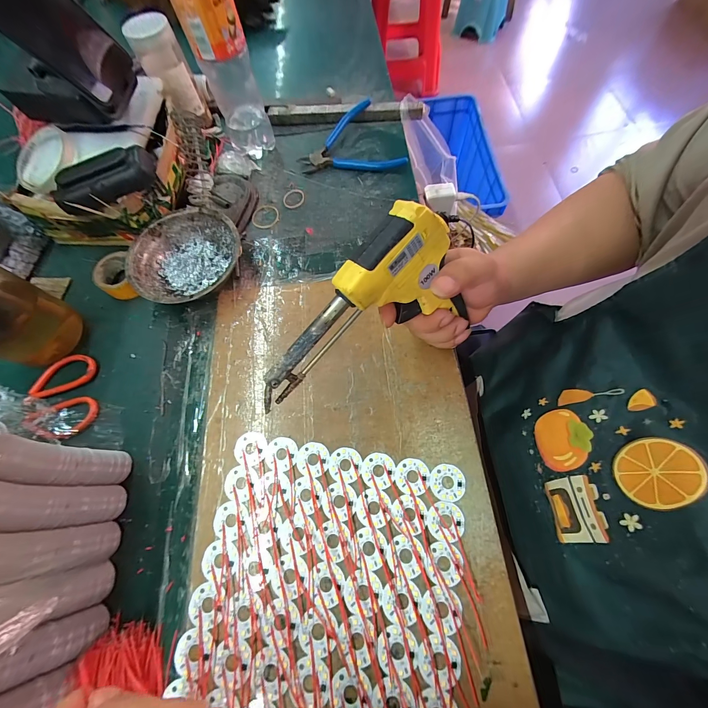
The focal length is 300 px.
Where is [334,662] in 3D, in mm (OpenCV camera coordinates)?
(-14, 233, 229)

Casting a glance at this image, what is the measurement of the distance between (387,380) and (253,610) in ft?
0.731

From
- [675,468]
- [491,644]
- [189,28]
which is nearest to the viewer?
[675,468]

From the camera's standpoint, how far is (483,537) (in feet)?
0.830

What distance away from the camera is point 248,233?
1.307 ft

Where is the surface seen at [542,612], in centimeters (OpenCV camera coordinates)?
(16.2, 22.2, 26.1)

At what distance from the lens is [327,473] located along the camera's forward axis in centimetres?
27.9

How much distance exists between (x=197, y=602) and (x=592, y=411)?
1.158 feet

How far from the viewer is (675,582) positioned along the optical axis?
0.550 feet

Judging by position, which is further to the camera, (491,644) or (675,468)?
(491,644)

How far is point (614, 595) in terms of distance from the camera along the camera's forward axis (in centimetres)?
20.5

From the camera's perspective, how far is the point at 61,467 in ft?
0.794

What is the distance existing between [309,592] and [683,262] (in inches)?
14.52

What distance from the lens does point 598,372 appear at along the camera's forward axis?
248mm

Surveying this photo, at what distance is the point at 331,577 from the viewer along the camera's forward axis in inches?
9.80

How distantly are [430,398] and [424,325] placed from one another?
0.078 metres

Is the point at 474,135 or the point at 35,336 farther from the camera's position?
the point at 474,135

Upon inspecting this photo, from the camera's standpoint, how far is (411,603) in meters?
0.239

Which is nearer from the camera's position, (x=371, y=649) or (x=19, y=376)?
(x=371, y=649)

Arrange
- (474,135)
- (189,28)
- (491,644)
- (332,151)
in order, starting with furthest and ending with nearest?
(474,135), (332,151), (189,28), (491,644)

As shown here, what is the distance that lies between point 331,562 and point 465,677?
4.80 inches

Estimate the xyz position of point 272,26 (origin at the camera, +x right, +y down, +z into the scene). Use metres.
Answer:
(-0.174, -0.700, 0.648)

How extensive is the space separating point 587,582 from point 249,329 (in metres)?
0.368
